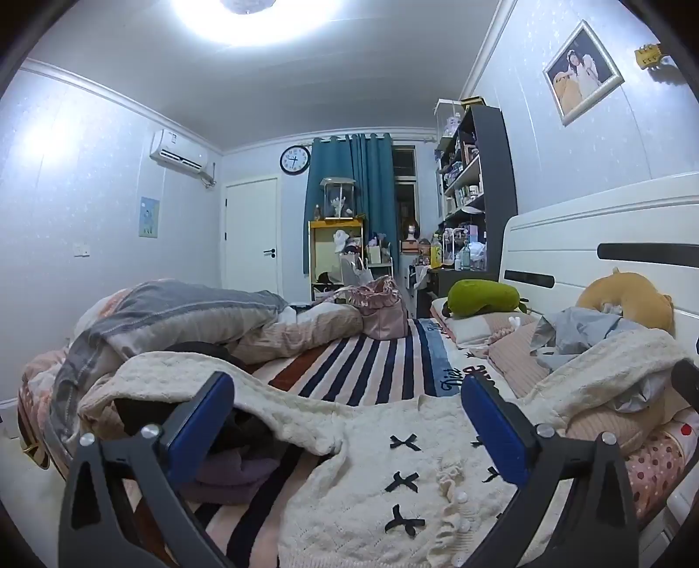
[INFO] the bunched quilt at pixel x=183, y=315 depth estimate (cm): 55.9
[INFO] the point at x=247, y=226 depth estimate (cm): 354.0
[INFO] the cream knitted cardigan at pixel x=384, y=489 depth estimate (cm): 32.6
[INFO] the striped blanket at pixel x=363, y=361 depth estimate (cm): 95.9
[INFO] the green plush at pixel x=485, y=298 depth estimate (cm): 113.0
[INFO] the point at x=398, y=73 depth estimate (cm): 189.2
